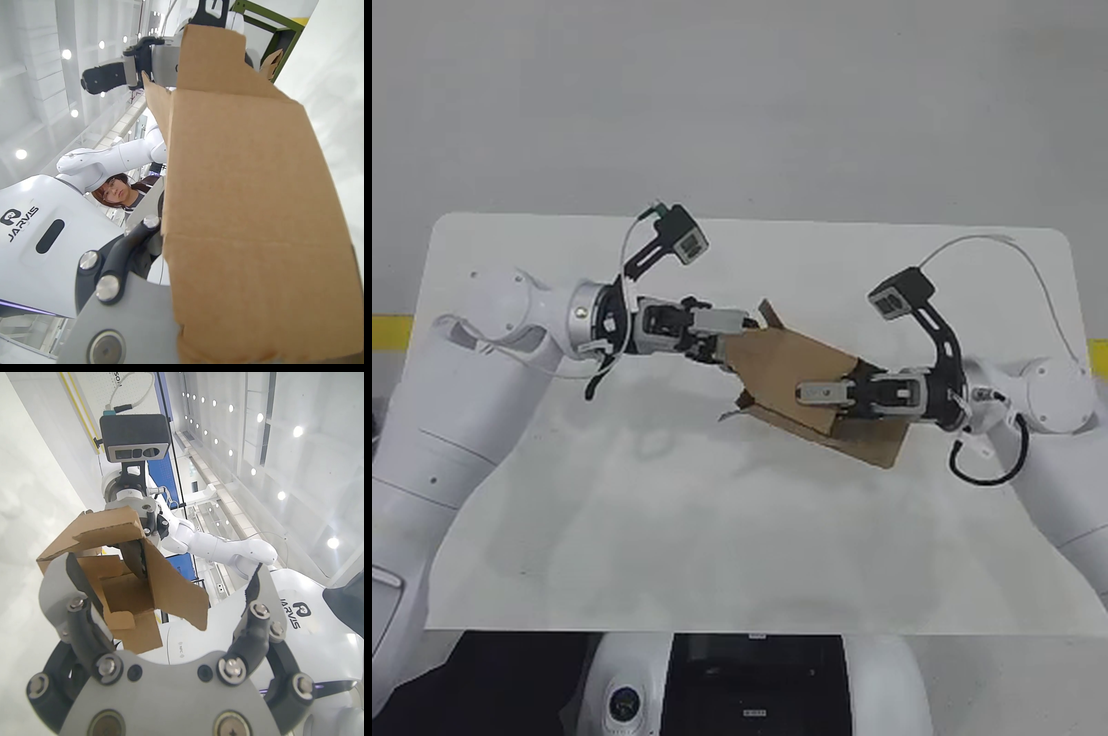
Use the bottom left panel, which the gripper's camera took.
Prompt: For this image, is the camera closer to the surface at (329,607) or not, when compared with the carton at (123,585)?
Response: Nope.

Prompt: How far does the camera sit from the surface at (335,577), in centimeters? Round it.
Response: I'd say 341 centimeters.

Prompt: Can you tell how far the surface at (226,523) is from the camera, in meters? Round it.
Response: Somewhere near 6.20 meters.

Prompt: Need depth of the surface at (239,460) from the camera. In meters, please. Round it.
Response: 5.21 meters, roughly.

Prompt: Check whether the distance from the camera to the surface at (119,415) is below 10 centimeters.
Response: Nope.

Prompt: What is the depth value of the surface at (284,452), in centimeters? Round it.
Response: Around 384 centimeters.

